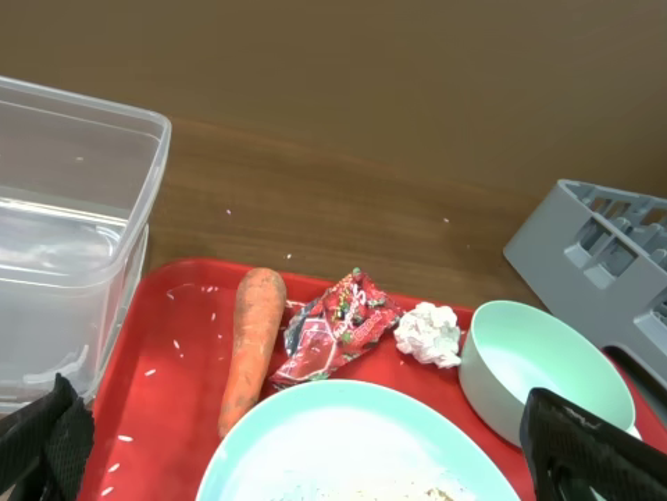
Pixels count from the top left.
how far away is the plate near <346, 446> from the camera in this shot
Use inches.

The plate near <346, 446> sits about 10.4 inches away.

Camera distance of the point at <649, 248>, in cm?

56.2 centimetres or so.

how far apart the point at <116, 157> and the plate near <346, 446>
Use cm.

Roughly 25.4 centimetres in a straight line.

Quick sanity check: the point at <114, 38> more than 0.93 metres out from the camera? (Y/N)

N

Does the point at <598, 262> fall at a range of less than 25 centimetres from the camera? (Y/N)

N

